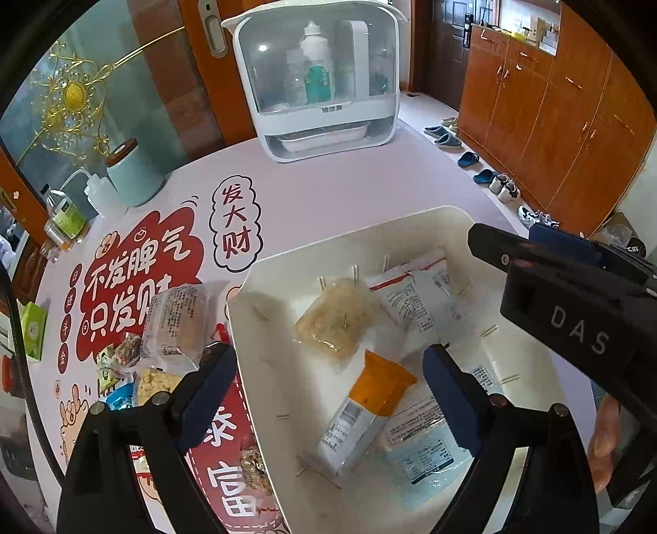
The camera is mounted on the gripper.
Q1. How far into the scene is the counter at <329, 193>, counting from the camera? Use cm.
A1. 37.2cm

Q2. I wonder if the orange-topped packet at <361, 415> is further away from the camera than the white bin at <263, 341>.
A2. no

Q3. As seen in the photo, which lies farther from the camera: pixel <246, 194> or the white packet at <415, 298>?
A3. pixel <246, 194>

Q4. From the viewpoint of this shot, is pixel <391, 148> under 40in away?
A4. yes

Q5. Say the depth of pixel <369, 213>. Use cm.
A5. 34.4cm

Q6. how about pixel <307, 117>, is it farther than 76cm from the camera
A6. no

